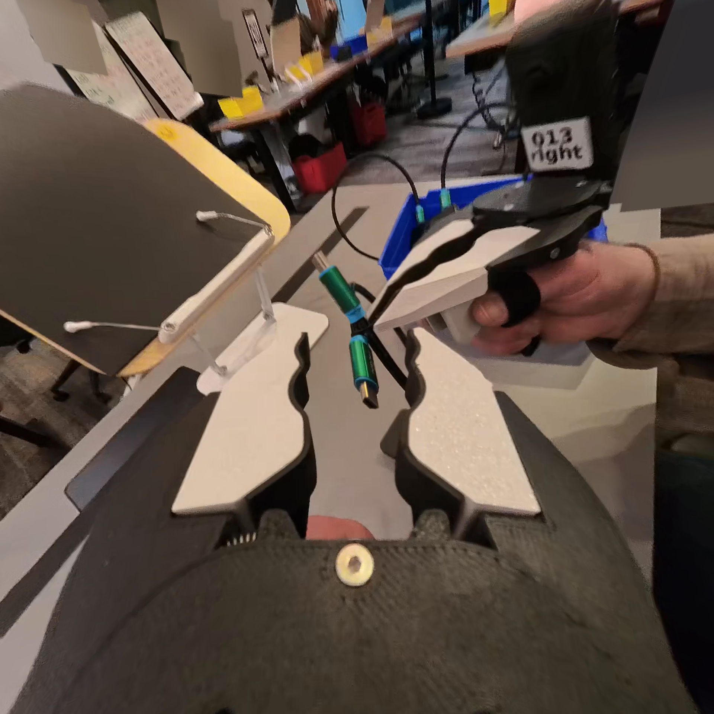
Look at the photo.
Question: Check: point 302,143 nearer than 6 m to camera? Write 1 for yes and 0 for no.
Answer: 1

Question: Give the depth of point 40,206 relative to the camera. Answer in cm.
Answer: 34.2 cm

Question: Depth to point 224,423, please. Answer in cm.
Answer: 8.0 cm

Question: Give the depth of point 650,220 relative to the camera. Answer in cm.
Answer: 47.6 cm

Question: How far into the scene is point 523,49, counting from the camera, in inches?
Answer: 6.1 in

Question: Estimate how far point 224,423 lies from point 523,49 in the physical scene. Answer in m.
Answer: 0.226 m

